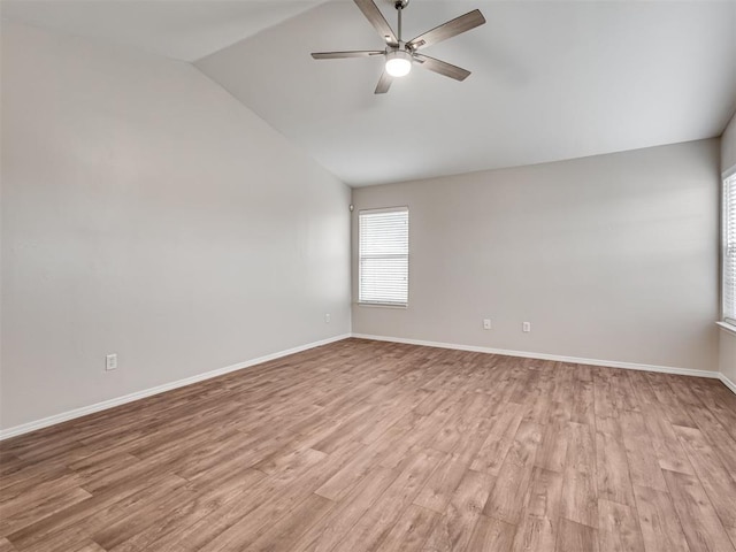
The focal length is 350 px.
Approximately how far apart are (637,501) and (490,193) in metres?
3.89

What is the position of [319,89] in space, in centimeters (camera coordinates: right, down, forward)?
(-51, -196, 369)

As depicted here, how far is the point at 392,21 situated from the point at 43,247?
3185mm

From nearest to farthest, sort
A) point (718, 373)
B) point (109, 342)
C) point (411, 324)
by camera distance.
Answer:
point (109, 342), point (718, 373), point (411, 324)

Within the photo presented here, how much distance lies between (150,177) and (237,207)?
3.12 ft

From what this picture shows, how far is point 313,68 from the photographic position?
3416 mm

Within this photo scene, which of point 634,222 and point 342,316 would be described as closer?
point 634,222

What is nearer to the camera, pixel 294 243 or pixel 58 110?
pixel 58 110

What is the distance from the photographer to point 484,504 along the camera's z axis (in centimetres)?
177

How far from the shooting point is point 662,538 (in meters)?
1.54

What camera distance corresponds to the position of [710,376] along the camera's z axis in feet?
12.4

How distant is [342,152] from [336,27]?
1.98 m

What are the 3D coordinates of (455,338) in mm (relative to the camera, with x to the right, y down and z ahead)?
(1292, 920, 5172)

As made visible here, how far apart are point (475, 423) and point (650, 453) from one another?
1.08 metres

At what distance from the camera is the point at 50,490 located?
1.88 m

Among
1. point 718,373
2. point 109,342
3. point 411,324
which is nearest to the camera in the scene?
point 109,342

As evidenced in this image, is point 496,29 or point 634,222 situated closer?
point 496,29

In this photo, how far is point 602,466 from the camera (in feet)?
6.94

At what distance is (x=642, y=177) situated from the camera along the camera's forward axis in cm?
404

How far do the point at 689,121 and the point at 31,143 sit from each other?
5.74 meters

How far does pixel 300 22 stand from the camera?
117 inches

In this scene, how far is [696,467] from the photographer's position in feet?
6.89

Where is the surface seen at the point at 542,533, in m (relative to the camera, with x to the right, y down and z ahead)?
(0.78, 1.15, 1.58)
